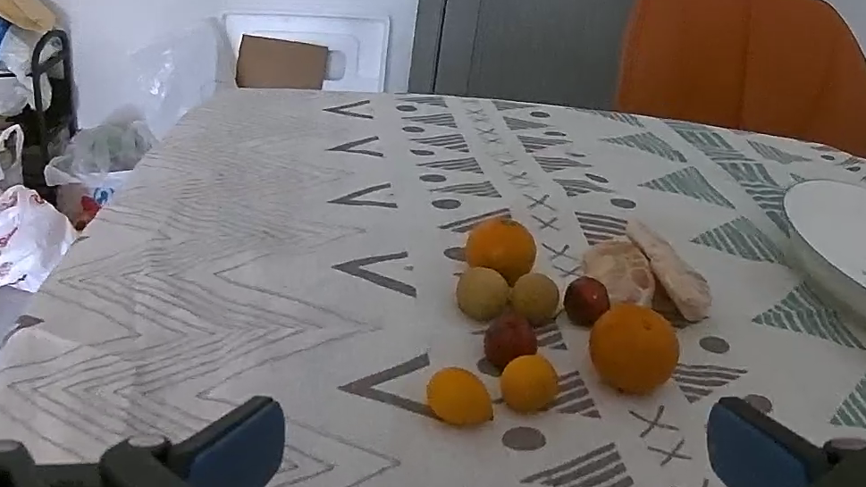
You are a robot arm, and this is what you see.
**Would the small orange fruit at pixel (631, 340) be in the half of this photo touching the neighbouring image if the neighbour went on the right?**
yes

**A hand reaching in from which edge of the photo is more likely to knock the small orange fruit at pixel (631, 340), left or right?**
right

